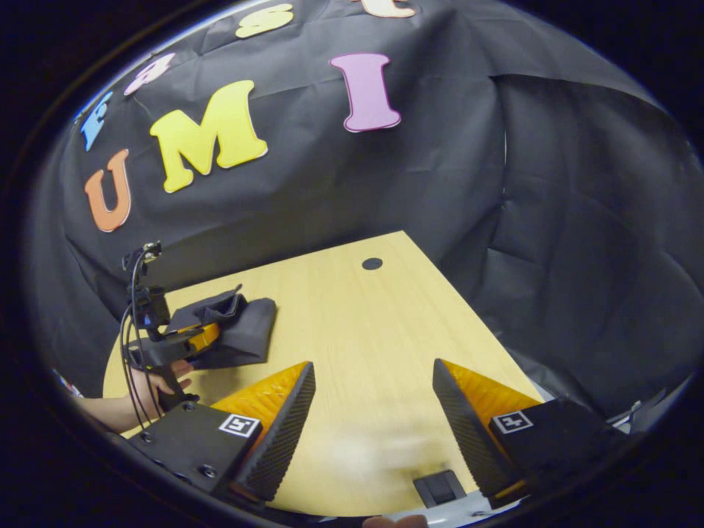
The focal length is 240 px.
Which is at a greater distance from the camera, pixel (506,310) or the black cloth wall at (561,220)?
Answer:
pixel (506,310)
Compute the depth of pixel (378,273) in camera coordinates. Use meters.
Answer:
0.573 meters
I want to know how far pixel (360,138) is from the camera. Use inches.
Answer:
22.0 inches
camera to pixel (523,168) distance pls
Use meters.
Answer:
0.569 meters
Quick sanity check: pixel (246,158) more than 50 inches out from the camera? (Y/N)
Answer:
N
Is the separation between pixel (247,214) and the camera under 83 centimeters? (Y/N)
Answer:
Y
